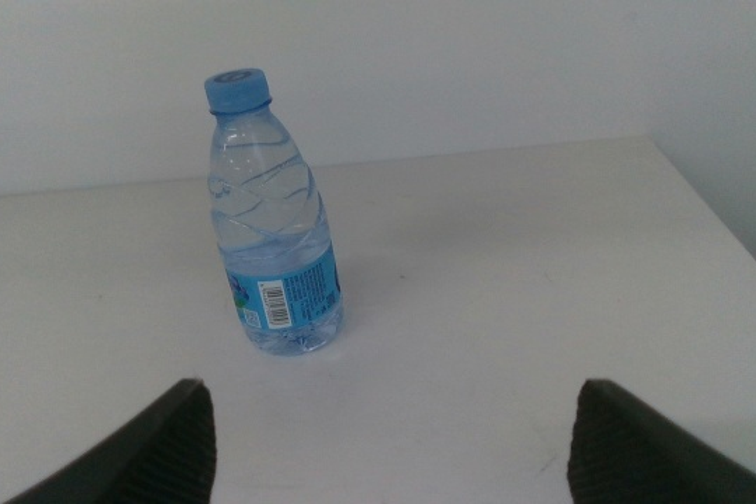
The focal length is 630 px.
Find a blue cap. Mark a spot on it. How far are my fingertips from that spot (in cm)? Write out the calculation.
Where the fingertips would meet: at (396, 420), depth ≈ 11.9 cm
Blue cap: at (238, 93), depth ≈ 31.4 cm
Ahead = object depth - fingertip depth = 31.4 - 11.9 = 19.5 cm
Right of the fingertips ≈ -6.7 cm
Down from the fingertips ≈ -11.0 cm
Distance = √(ahead² + right² + down²) = √(19.5² + (-6.7)² + (-11.0)²) = 23.4 cm
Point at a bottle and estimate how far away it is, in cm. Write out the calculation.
Pixel: (269, 217)
Opposite edges: (233, 70), (301, 353)
Apparent size = √((301 - 233)² + (353 - 70)²) = 291 px
Real size ≈ 16.9 cm
Depth = focal length · real size / apparent size = 630 · 16.9 / 291 = 36.6 cm
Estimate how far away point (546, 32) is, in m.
0.572
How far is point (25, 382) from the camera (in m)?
0.401
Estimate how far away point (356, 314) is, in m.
0.421
